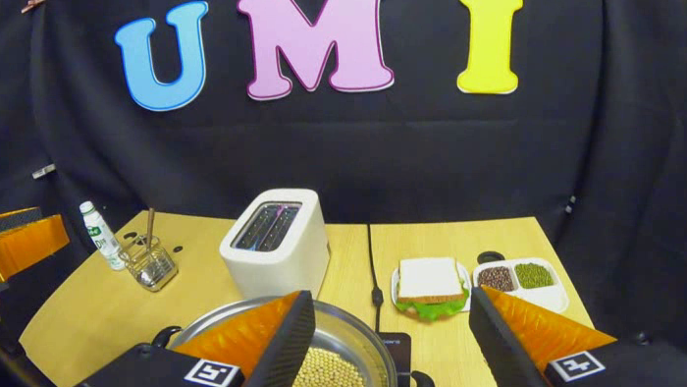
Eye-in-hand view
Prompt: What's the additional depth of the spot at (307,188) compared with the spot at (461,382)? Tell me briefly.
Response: 0.557m more distance.

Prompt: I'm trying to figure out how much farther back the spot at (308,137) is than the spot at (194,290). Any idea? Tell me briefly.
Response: That's about 0.205m.

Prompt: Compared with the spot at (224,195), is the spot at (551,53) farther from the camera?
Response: nope

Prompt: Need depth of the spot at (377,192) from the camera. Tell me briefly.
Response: 0.902m, roughly.

